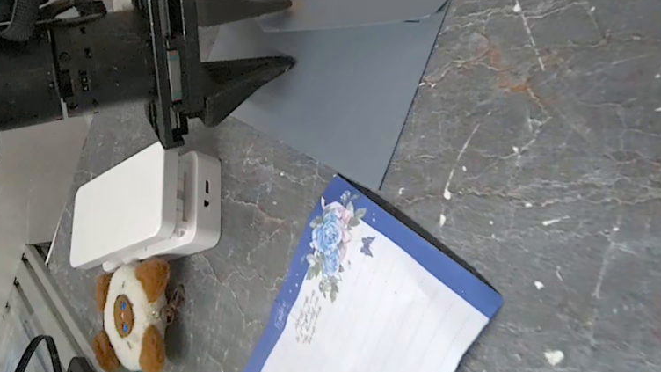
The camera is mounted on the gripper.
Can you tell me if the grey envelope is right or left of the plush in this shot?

right

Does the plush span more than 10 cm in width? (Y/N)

N

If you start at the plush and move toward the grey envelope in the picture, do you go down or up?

up

